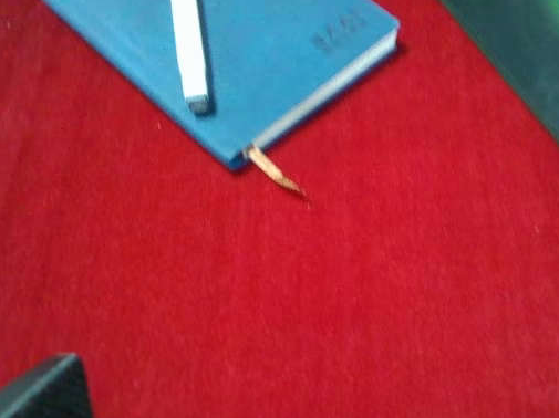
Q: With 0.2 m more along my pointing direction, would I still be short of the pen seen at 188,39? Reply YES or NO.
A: YES
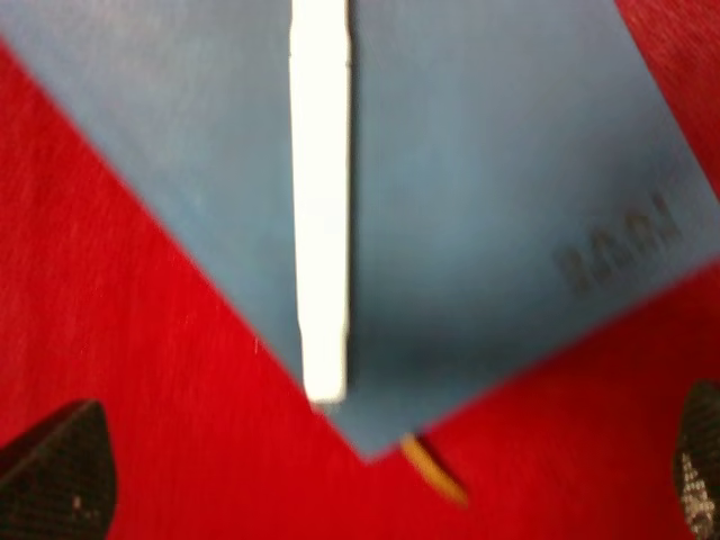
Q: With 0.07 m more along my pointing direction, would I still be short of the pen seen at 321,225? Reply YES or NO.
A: YES
